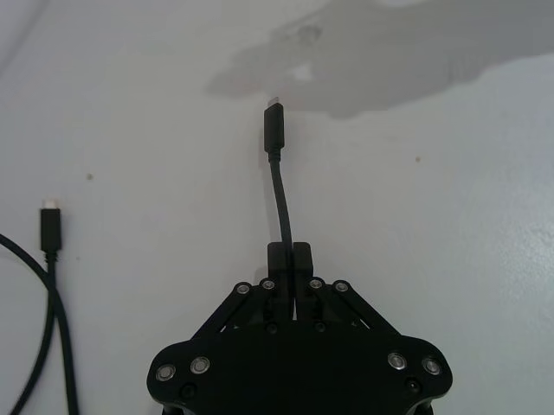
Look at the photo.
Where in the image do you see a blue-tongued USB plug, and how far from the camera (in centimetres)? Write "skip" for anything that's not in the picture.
skip
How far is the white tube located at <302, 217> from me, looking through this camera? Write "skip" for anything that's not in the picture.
skip
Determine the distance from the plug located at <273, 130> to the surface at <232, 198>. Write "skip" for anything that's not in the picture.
roughly 4.2 cm
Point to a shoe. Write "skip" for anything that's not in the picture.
skip
